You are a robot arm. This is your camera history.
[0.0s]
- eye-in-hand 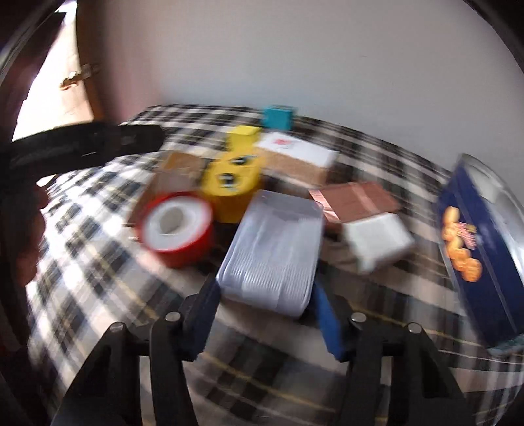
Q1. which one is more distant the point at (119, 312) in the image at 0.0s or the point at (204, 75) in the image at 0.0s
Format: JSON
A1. {"result": "point at (204, 75) in the image at 0.0s"}

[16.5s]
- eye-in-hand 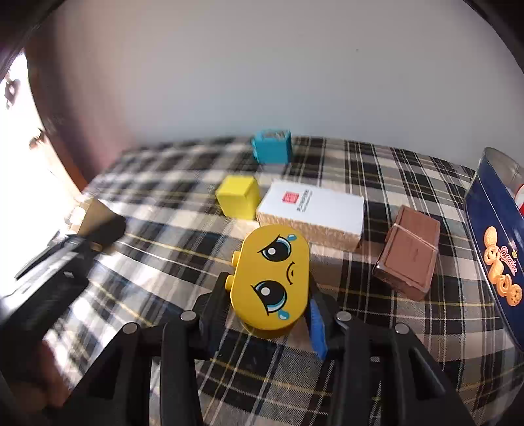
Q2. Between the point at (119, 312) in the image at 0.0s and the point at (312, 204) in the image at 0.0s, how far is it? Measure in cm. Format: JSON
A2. {"result_cm": 15.0}

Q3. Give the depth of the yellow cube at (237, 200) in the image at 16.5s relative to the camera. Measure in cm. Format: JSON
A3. {"result_cm": 17.2}

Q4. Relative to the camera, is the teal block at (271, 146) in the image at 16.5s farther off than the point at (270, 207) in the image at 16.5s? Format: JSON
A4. {"result": true}

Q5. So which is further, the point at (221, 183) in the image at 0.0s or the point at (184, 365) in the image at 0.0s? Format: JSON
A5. {"result": "point at (221, 183) in the image at 0.0s"}

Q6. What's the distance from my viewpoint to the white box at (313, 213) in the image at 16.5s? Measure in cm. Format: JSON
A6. {"result_cm": 14.3}

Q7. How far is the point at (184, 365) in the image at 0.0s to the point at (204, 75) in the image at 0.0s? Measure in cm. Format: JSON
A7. {"result_cm": 43.8}

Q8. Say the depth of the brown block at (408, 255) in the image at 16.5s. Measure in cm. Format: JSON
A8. {"result_cm": 11.4}

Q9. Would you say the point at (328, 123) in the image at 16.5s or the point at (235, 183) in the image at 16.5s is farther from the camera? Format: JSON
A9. {"result": "point at (328, 123) in the image at 16.5s"}

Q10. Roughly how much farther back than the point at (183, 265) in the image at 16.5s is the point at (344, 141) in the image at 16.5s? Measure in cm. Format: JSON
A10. {"result_cm": 11.3}

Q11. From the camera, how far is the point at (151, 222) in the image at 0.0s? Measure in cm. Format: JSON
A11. {"result_cm": 11.7}

